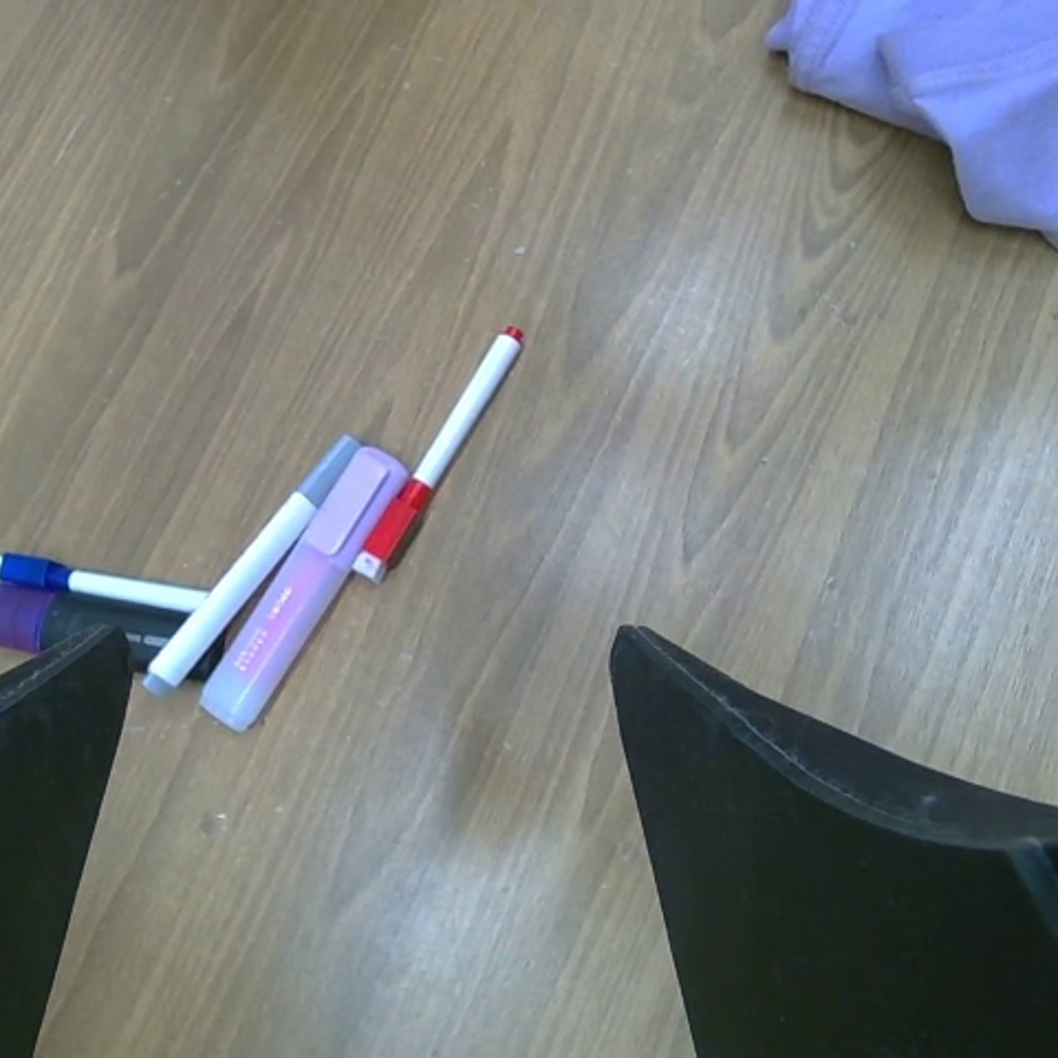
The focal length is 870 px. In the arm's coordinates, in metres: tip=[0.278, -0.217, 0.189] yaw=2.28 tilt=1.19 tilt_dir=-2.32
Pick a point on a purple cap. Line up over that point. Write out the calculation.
Purple cap: at (9, 611)
Spot straight below the gripper: (512, 728)
Offset right in the picture ≈ -0.200 m
Offset up in the picture ≈ 0.049 m
Picture right, in the arm's axes = (cos(yaw), sin(yaw)) = (cos(2.28), sin(2.28)) = (-0.651, 0.759)
Picture up, in the arm's axes = (-sin(yaw), cos(yaw)) = (-0.759, -0.651)
Move = offset right · picture right + offset up · picture up = -0.200 · (-0.651, 0.759) + 0.049 · (-0.759, -0.651) = (0.093, -0.184) m
New position = tip + move = (0.278, -0.217) + (0.093, -0.184) = (0.371, -0.401) m
Length of the move = √(0.093² + (-0.184)²) = 0.206 m
Lined up already (within 0.02 m)? 0.206 ≥ 0.02, so no
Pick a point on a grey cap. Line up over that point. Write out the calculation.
Grey cap: at (327, 472)
Spot straight below the gripper: (512, 728)
Offset right in the picture ≈ -0.066 m
Offset up in the picture ≈ 0.098 m
Picture right, in the arm's axes = (cos(yaw), sin(yaw)) = (cos(2.28), sin(2.28)) = (-0.651, 0.759)
Picture up, in the arm's axes = (-sin(yaw), cos(yaw)) = (-0.759, -0.651)
Move = offset right · picture right + offset up · picture up = -0.066 · (-0.651, 0.759) + 0.098 · (-0.759, -0.651) = (-0.031, -0.114) m
New position = tip + move = (0.278, -0.217) + (-0.031, -0.114) = (0.247, -0.331) m
Length of the move = √((-0.031)² + (-0.114)²) = 0.118 m
Lined up already (within 0.02 m)? 0.118 ≥ 0.02, so no
